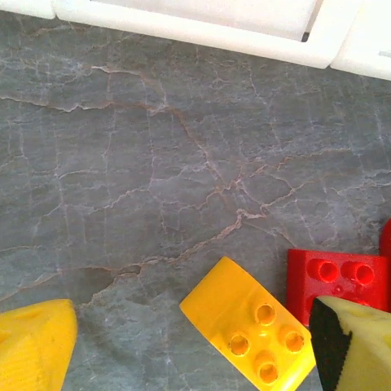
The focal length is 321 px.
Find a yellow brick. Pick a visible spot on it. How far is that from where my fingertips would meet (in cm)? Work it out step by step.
Where the fingertips would meet: at (189, 314), depth ≈ 9.4 cm
Yellow brick: at (246, 334), depth ≈ 13.0 cm
Forward = object depth − fingertip depth = 13.0 − 9.4 = 3.6 cm
Right of the fingertips ≈ 2.4 cm
Down from the fingertips ≈ 2.2 cm
Distance = √(forward² + right² + down²) = √(3.6² + 2.4² + 2.2²) = 4.9 cm
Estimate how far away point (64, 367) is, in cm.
9.1
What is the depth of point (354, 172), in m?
0.17
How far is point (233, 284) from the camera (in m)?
0.14
